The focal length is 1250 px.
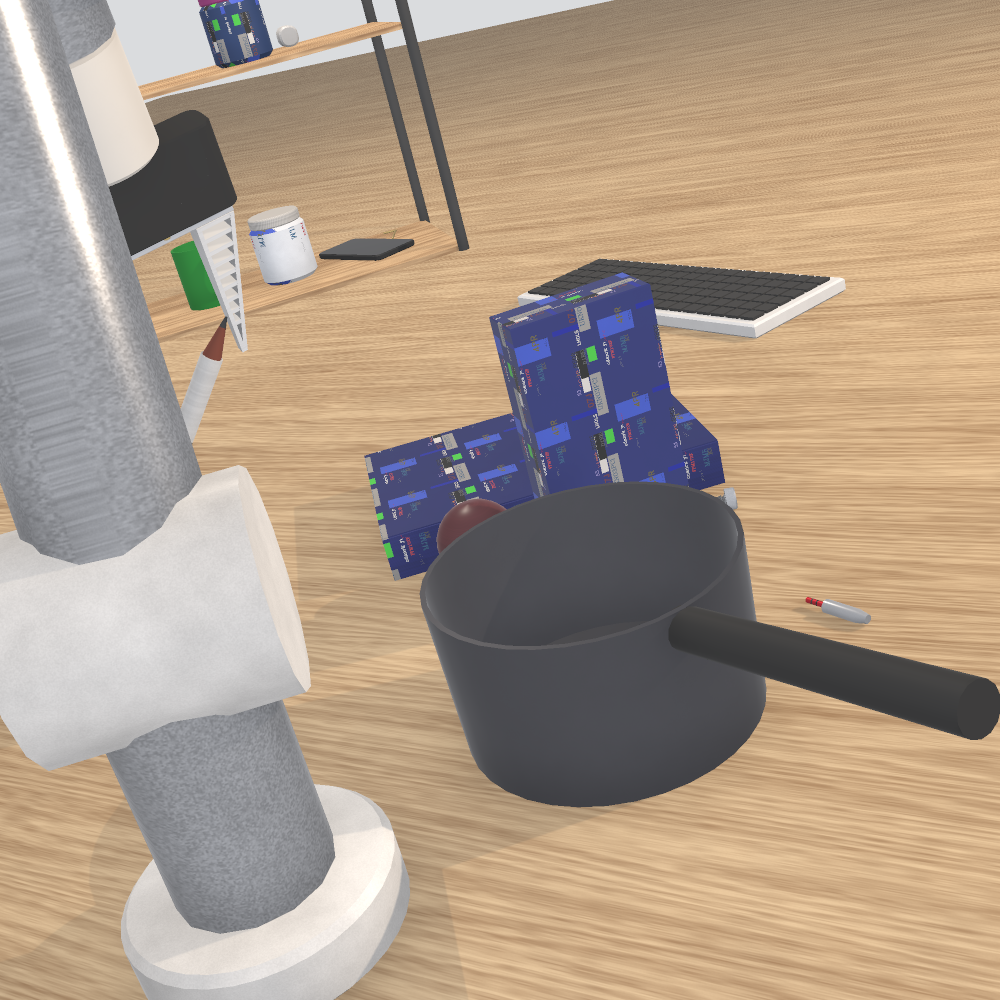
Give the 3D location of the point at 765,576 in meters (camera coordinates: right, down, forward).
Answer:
(0.164, 0.047, 0.768)

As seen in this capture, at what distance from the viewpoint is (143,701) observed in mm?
479

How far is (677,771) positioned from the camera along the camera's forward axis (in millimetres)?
606

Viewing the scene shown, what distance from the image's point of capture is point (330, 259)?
1.869 meters

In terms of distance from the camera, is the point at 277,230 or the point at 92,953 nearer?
the point at 92,953

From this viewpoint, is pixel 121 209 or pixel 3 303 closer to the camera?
pixel 3 303

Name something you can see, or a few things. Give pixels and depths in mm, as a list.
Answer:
- box (590, 387): 739 mm
- marker (203, 381): 849 mm

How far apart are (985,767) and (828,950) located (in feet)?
0.427

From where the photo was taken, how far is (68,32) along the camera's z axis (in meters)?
0.651

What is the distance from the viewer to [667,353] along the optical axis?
3.838 ft

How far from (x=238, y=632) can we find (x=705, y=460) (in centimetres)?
48.9

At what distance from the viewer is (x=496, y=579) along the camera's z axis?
720 millimetres

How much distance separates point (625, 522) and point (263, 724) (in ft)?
0.905

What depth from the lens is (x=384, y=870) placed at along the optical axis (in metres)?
0.556

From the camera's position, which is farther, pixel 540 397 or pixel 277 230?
pixel 277 230

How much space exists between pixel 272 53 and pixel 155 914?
1414 millimetres

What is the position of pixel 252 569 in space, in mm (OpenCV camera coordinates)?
(-94, 26, 472)

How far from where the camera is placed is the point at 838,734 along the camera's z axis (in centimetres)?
61.7
